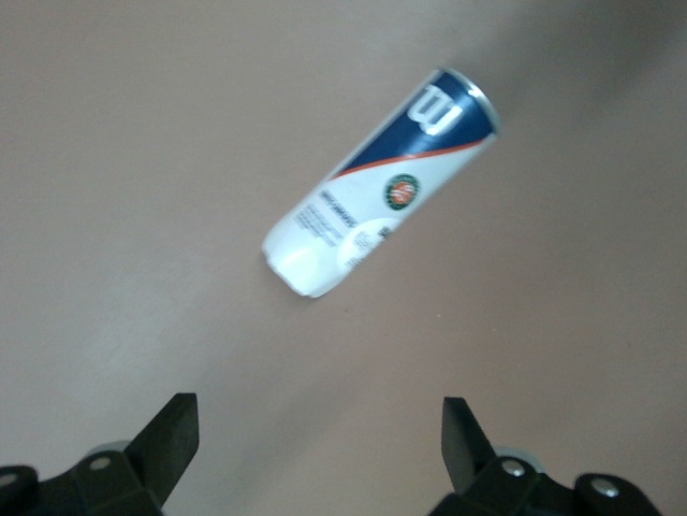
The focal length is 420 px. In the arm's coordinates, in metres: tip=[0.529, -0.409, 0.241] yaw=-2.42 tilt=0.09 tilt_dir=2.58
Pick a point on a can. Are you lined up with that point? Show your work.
Can: pixel (444, 124)
Going straight down, the gripper lands at: (328, 293)
Error right in the image ~ 0.092 m
Error up in the image ~ 0.136 m
Image right, in the arm's axes = (cos(yaw), sin(yaw)) = (cos(-2.42), sin(-2.42)) = (-0.751, -0.661)
Image up, in the arm's axes = (-sin(yaw), cos(yaw)) = (0.661, -0.751)
Move = error right * image right + error up * image up = 0.092 * (-0.751, -0.661) + 0.136 * (0.661, -0.751) = (0.021, -0.163) m
Target = tip + move = (0.529, -0.409) + (0.021, -0.163) = (0.550, -0.572) m
Length of the move = sqrt(0.021**2 + (-0.163)**2) = 0.164 m
Lined up (within 0.02 m)? 0.164 >= 0.02, so no
